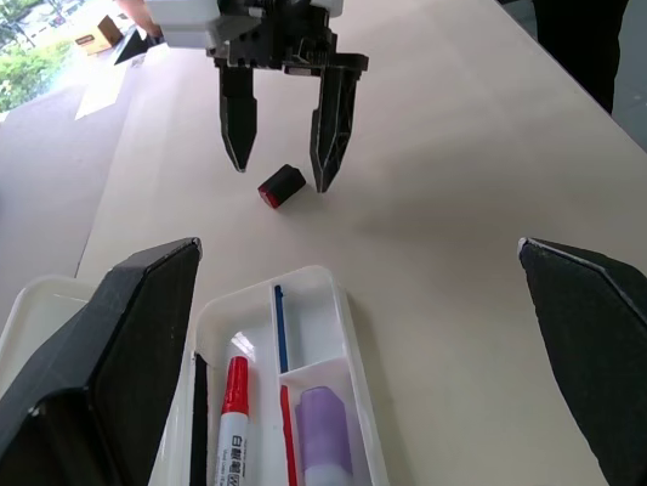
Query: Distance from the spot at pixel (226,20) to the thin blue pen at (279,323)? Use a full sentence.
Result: The spot at pixel (226,20) lies at a distance from the thin blue pen at (279,323) of about 6 in.
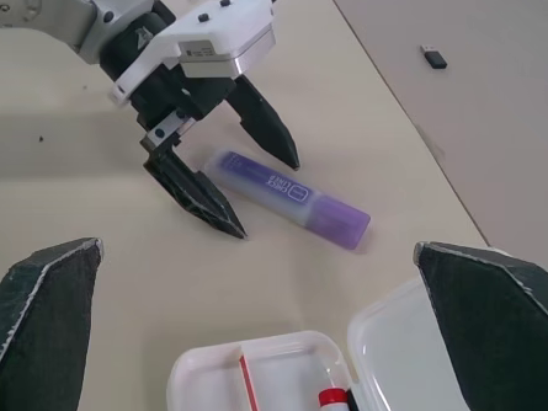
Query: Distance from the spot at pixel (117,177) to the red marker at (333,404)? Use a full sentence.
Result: The spot at pixel (117,177) lies at a distance from the red marker at (333,404) of about 8 in.
